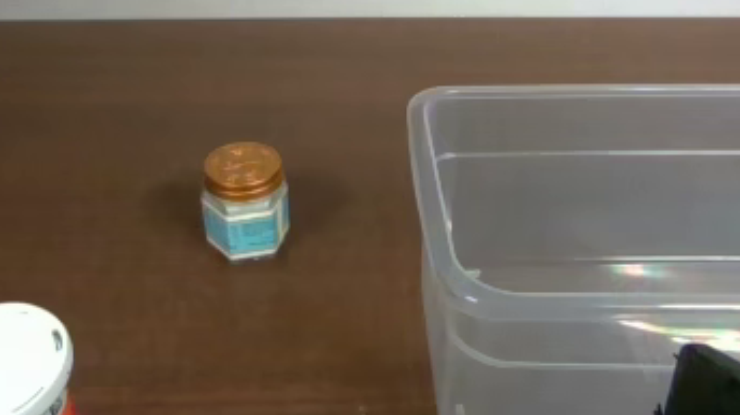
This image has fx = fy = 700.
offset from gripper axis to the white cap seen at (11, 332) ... left: 3.0 in, down: 1.6 in
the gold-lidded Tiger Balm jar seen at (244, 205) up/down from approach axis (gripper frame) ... down: 4.2 in
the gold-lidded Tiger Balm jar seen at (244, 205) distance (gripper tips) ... 9.8 in
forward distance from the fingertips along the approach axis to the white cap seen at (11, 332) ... 2.2 in
